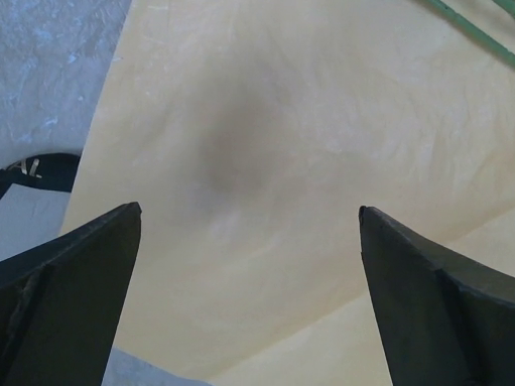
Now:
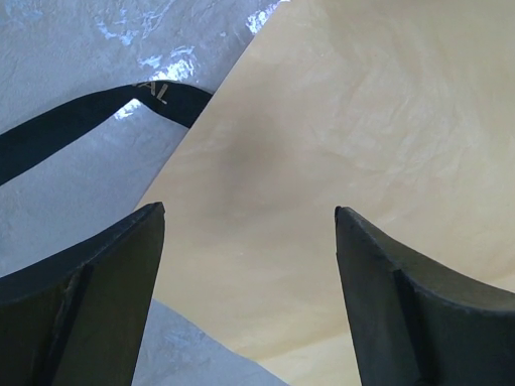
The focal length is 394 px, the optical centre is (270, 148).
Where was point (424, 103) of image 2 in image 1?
[291, 117]
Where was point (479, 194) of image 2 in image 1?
[371, 189]
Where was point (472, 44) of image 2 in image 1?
[322, 50]
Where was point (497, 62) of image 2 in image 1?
[354, 61]
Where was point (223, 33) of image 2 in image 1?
[80, 97]
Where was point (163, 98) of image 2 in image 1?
[37, 173]
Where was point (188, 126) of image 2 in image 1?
[69, 189]
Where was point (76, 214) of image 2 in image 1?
hidden
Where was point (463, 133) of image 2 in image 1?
[338, 136]
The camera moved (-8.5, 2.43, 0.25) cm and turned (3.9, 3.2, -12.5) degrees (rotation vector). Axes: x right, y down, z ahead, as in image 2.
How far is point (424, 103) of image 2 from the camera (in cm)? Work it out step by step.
In image 1: (291, 117)
Lens distortion: small
With the camera's turn undone = (291, 117) rotated by (-3.9, -3.2, 12.5) degrees = (272, 147)
Parallax in x = 272 - 424 = -152 px
Pixels from centre = 272 - 270 = 2 px
Depth = (focal length * move right - pixels from centre * move ahead) / parallax = (394 * (-8.5) - 2 * 0.25) / (-152) = (-3349 - 0.5) / (-152) = -3349.5 / (-152) = 22.0 cm
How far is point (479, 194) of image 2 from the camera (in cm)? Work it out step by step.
In image 1: (371, 189)
Lens distortion: small
With the camera's turn undone = (371, 189) rotated by (-3.9, -3.2, 12.5) degrees = (335, 234)
Parallax in x = 335 - 479 = -144 px
Pixels from centre = 335 - 270 = 65 px
Depth = (focal length * move right - pixels from centre * move ahead) / parallax = (394 * (-8.5) - 65 * 0.25) / (-144) = (-3349 - 16.25) / (-144) = -3365.25 / (-144) = 23.4 cm
